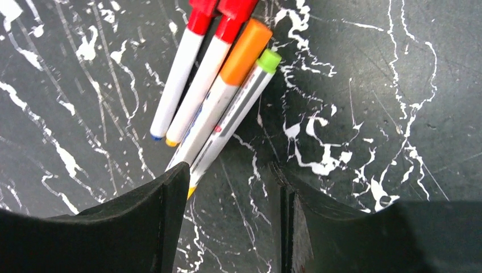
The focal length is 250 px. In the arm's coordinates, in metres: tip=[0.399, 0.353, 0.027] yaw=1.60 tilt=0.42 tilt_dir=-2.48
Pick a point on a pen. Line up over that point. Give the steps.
Pen: at (201, 16)
Going straight down, the gripper lands at: (232, 158)
Gap right in the picture ≈ -0.011 m
Gap up in the picture ≈ 0.082 m
Picture right, in the arm's axes = (cos(yaw), sin(yaw)) = (cos(1.60), sin(1.60)) = (-0.029, 1.000)
Picture up, in the arm's axes = (-sin(yaw), cos(yaw)) = (-1.000, -0.029)
Move = gap right × picture right + gap up × picture up = -0.011 × (-0.029, 1.000) + 0.082 × (-1.000, -0.029) = (-0.082, -0.013) m
New position = tip + move = (0.399, 0.353) + (-0.082, -0.013) = (0.317, 0.340) m
Distance to move = √((-0.082)² + (-0.013)²) = 0.083 m
Lined up before moving (within 0.02 m)? 0.083 ≥ 0.02, so no
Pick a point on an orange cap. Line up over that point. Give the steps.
Orange cap: at (256, 34)
Going straight down, the gripper lands at: (232, 158)
Gap right in the picture ≈ 0.014 m
Gap up in the picture ≈ 0.076 m
Picture right, in the arm's axes = (cos(yaw), sin(yaw)) = (cos(1.60), sin(1.60)) = (-0.029, 1.000)
Picture up, in the arm's axes = (-sin(yaw), cos(yaw)) = (-1.000, -0.029)
Move = gap right × picture right + gap up × picture up = 0.014 × (-0.029, 1.000) + 0.076 × (-1.000, -0.029) = (-0.076, 0.012) m
New position = tip + move = (0.399, 0.353) + (-0.076, 0.012) = (0.323, 0.365) m
Distance to move = √((-0.076)² + 0.012²) = 0.077 m
Lined up before moving (within 0.02 m)? 0.077 ≥ 0.02, so no
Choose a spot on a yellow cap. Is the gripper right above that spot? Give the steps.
Yellow cap: at (171, 143)
Going straight down, the gripper lands at: (232, 158)
Gap right in the picture ≈ -0.036 m
Gap up in the picture ≈ 0.011 m
Picture right, in the arm's axes = (cos(yaw), sin(yaw)) = (cos(1.60), sin(1.60)) = (-0.029, 1.000)
Picture up, in the arm's axes = (-sin(yaw), cos(yaw)) = (-1.000, -0.029)
Move = gap right × picture right + gap up × picture up = -0.036 × (-0.029, 1.000) + 0.011 × (-1.000, -0.029) = (-0.010, -0.036) m
New position = tip + move = (0.399, 0.353) + (-0.010, -0.036) = (0.389, 0.317) m
Distance to move = √((-0.010)² + (-0.036)²) = 0.037 m
Lined up (within 0.02 m)? 0.037 ≥ 0.02, so no
